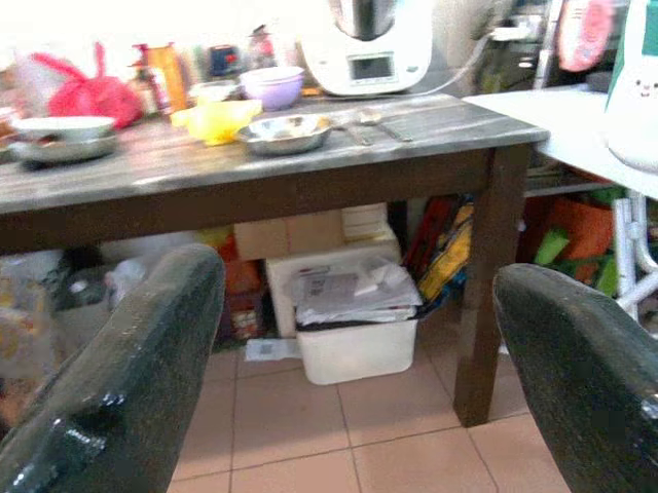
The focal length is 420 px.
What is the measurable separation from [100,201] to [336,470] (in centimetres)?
74.3

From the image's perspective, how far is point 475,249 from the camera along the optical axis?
30.92 inches

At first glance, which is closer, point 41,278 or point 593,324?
point 593,324

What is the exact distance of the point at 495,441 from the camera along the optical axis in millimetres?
959

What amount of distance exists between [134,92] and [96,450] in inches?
40.93

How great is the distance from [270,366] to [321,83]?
2.590 ft

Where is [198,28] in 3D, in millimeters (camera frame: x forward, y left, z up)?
(1098, 354, 573)

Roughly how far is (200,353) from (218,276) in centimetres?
1.8

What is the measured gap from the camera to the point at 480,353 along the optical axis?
88.3 cm

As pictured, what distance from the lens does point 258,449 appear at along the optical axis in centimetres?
98.6

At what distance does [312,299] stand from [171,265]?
0.984 meters

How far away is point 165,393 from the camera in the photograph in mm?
67

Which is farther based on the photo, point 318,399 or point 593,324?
point 318,399

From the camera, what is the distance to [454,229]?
41.64 inches

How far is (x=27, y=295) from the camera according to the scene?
103.9cm

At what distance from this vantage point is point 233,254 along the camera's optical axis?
118.8cm

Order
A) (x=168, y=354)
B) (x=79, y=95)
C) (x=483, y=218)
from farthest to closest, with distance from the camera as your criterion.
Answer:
(x=79, y=95), (x=483, y=218), (x=168, y=354)

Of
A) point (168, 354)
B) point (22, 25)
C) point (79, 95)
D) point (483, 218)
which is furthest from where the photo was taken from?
point (22, 25)

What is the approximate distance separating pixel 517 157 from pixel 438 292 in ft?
1.978

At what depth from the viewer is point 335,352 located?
1.073 m

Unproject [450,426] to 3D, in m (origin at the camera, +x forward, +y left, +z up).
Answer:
(0.997, -0.284, -0.438)

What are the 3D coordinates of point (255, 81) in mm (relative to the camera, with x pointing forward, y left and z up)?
(888, 165, 348)
